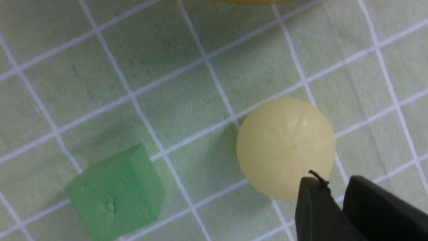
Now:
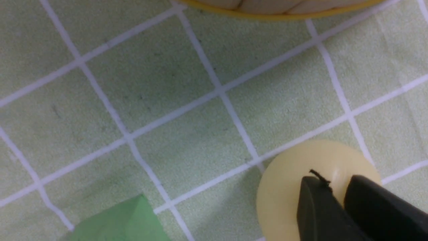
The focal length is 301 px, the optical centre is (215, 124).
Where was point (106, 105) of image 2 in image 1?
[115, 67]
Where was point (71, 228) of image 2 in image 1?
[80, 172]
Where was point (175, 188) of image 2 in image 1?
[168, 137]
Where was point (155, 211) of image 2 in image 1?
[151, 158]
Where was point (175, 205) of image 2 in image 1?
[167, 154]
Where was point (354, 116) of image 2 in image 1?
[308, 83]
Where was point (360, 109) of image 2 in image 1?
[313, 76]
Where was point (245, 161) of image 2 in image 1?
[224, 118]
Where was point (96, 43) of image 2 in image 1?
[109, 18]
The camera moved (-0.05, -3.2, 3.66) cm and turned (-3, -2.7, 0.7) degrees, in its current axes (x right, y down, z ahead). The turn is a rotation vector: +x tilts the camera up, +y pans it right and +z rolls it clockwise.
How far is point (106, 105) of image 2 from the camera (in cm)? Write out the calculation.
Match in image 1: (115, 67)
Lens distortion: small
Without the rotation = (115, 67) rotated by (3, 2.7, -0.7) degrees = (129, 53)
Parallax in y = 53 − 105 = -52 px
Pixels from centre = 53 − 124 = -71 px
Depth = (focal length × move down − pixels from centre × move ahead) / parallax = (301 × (-3.2) − (-71) × 3.66) / (-52) = (-963.2 − (-259.86)) / (-52) = -703.34 / (-52) = 13.5 cm
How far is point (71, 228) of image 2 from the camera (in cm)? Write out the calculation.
Match in image 1: (80, 172)
Lens distortion: small
Without the rotation = (80, 172) rotated by (3, 2.7, -0.7) degrees = (98, 157)
Parallax in y = 157 − 228 = -71 px
Pixels from centre = 157 − 124 = 33 px
Depth = (focal length × move down − pixels from centre × move ahead) / parallax = (301 × (-3.2) − 33 × 3.66) / (-71) = (-963.2 − 120.78) / (-71) = -1083.98 / (-71) = 15.3 cm
